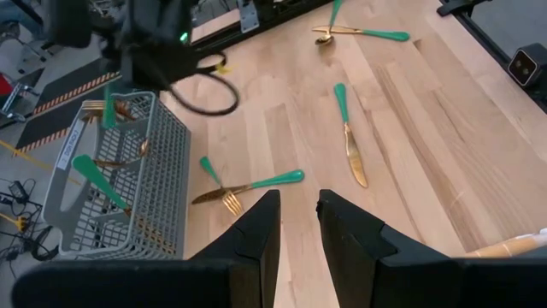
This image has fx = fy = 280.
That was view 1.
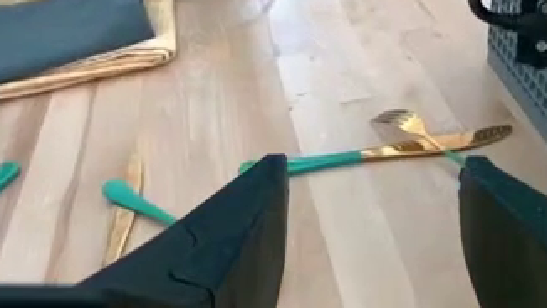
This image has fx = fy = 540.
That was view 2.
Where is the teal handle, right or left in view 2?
left
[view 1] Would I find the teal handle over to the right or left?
left
